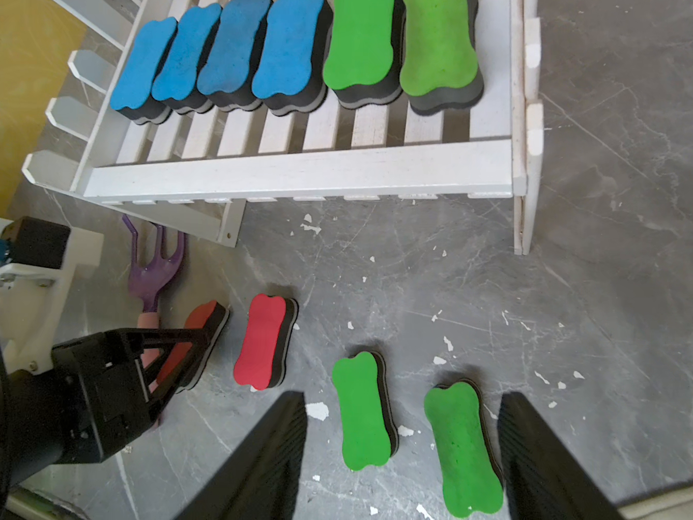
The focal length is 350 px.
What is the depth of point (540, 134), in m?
0.121
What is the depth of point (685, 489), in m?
0.205
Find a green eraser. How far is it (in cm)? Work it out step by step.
Location: (473, 486)
Endpoints: (438, 455), (487, 445)
Apparent size = √((487 - 438)² + (455 - 445)²) = 50 px
Physical size ≈ 3.3 cm
Distance = focal length · physical size / apparent size = 350 · 3.3 / 50 = 23.1 cm
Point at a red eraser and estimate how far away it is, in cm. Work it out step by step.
Location: (258, 370)
Endpoints: (244, 337), (286, 348)
Apparent size = √((286 - 244)² + (348 - 337)²) = 43 px
Physical size ≈ 3.9 cm
Distance = focal length · physical size / apparent size = 350 · 3.9 / 43 = 31.7 cm
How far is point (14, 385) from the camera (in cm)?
20.4
